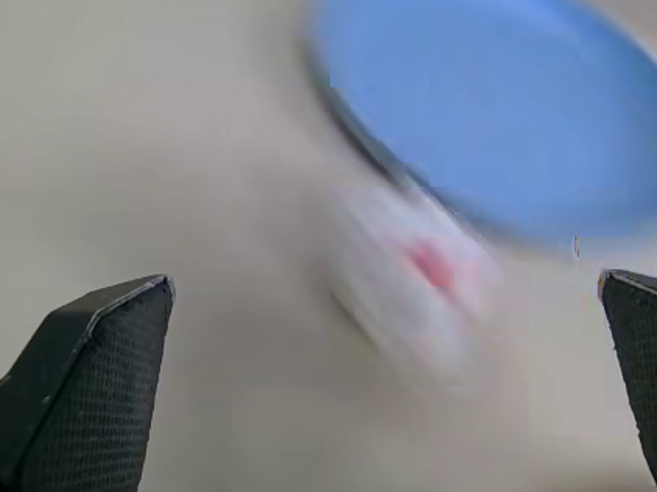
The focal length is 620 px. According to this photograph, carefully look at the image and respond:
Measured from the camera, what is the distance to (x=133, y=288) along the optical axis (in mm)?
88

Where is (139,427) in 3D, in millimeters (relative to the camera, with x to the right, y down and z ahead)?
(-26, 25, 85)

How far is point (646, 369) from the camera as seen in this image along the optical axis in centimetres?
8.8

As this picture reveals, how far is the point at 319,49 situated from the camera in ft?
0.876

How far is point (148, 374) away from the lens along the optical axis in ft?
0.293

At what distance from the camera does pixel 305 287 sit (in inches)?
8.15

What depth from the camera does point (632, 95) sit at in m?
0.327

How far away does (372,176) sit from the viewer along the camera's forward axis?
247 mm

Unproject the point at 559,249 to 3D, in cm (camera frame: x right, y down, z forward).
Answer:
(9.2, 0.2, 24.5)

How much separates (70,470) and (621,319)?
0.080 m

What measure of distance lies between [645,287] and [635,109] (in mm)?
269

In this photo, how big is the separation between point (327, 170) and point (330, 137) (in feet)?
0.066

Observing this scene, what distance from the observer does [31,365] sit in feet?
0.218

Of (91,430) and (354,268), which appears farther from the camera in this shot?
(354,268)

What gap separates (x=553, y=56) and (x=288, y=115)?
0.177 meters

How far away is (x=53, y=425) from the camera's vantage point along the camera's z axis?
62 millimetres

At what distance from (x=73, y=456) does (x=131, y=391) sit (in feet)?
0.056

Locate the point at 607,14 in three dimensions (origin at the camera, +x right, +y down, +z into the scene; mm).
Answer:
(190, -157, 422)

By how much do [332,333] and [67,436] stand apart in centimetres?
13.8
